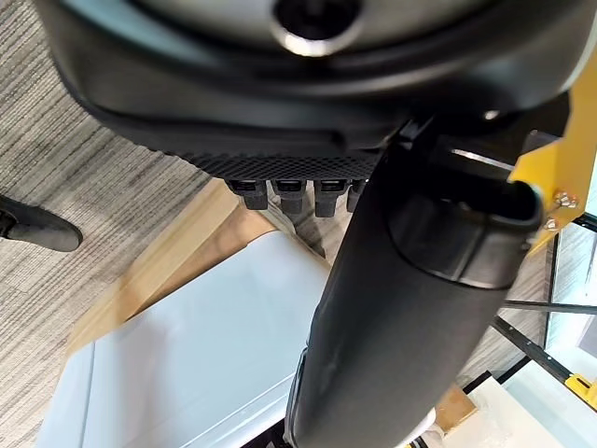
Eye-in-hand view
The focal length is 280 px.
[INFO] the spot at pixel (x=131, y=217) depth: 563 millimeters
[INFO] Distance (the spot at pixel (x=127, y=277), the spot at pixel (x=89, y=346)): 147 millimeters
[INFO] Euclidean the spot at pixel (x=11, y=236)–the spot at pixel (x=347, y=154): 650 millimeters
[INFO] the spot at pixel (x=144, y=255) depth value: 579 millimeters
[INFO] the spot at pixel (x=127, y=277) depth estimate: 571 millimeters
[INFO] the spot at pixel (x=172, y=277) depth: 468 millimeters
[INFO] d(the spot at pixel (x=144, y=255), the spot at pixel (x=131, y=217)): 81 millimeters
